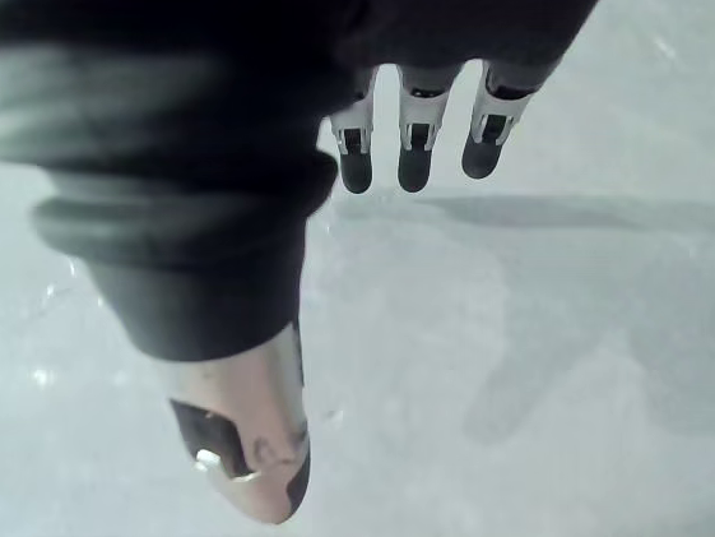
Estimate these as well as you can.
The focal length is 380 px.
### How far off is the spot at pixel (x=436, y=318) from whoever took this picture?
183 mm from the camera.

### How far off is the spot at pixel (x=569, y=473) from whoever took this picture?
178 mm from the camera.

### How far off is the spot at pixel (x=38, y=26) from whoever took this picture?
41 mm from the camera.

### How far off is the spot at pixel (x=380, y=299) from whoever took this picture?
180 mm from the camera.

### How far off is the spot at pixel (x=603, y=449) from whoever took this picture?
184 mm from the camera.

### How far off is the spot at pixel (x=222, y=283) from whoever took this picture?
59 mm from the camera.

